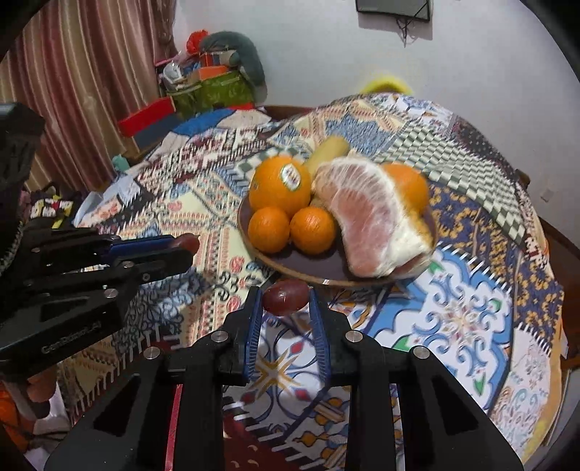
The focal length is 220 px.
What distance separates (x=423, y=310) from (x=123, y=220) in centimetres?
38.0

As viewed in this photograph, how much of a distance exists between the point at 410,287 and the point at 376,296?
30 mm

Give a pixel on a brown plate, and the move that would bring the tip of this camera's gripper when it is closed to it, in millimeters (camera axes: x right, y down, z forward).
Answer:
(300, 263), offset (12, -19, 39)

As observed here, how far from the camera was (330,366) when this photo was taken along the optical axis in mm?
66

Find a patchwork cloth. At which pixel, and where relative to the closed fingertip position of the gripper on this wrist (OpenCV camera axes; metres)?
(471, 289), offset (0.156, 0.004, 0.005)

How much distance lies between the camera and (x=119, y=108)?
111.7 centimetres

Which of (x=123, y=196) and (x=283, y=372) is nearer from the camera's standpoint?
(x=283, y=372)

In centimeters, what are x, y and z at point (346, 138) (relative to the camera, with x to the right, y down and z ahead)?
(10.5, -17.2, 34.0)

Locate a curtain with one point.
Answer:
(80,84)

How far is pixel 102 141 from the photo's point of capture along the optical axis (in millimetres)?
1125

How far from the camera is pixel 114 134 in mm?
1176

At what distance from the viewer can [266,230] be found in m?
0.154

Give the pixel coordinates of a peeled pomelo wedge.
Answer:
(370, 217)

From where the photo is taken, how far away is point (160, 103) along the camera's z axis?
0.798 m

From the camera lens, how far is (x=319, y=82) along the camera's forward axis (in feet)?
3.805

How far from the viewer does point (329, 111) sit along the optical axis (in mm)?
365

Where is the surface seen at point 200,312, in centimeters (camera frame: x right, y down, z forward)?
(-6.5, 5.6, 16.1)

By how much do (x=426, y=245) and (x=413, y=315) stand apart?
6.0 centimetres

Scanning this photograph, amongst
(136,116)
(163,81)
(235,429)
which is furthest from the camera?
(163,81)

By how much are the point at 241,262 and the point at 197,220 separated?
7.6 cm

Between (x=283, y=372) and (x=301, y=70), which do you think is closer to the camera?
(x=283, y=372)
